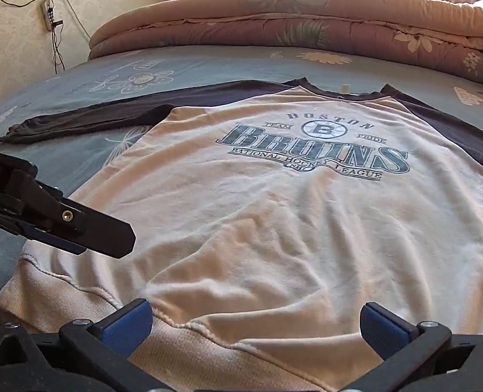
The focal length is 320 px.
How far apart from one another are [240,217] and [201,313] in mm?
90

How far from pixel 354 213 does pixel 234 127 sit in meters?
0.223

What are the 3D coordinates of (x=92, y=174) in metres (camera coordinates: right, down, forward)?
(-0.182, -0.030, 0.368)

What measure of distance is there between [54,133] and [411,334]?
0.578m

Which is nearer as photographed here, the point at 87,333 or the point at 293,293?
the point at 87,333

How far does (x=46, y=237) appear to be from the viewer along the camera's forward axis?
0.129 meters

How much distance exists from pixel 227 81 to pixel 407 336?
622 millimetres

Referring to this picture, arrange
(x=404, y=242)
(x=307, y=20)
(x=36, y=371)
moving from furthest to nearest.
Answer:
(x=307, y=20) > (x=404, y=242) > (x=36, y=371)

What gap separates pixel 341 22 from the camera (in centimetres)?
87.4

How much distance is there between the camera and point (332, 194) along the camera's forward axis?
0.292 metres

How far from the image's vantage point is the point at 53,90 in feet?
2.789

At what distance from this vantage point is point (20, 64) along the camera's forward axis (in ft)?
4.664

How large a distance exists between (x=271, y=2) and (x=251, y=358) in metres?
1.067

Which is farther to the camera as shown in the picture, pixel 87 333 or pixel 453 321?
pixel 453 321

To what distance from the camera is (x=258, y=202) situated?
0.278 metres

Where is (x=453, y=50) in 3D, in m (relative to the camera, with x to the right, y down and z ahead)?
(0.606, -0.449, 0.732)

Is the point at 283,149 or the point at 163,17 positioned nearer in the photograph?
the point at 283,149

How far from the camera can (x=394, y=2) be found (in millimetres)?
764

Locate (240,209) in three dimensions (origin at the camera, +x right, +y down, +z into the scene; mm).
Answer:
(-1, 11, 272)

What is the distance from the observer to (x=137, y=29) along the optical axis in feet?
4.066

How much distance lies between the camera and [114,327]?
9.8 centimetres

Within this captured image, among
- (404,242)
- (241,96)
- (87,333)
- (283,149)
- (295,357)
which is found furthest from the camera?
(241,96)
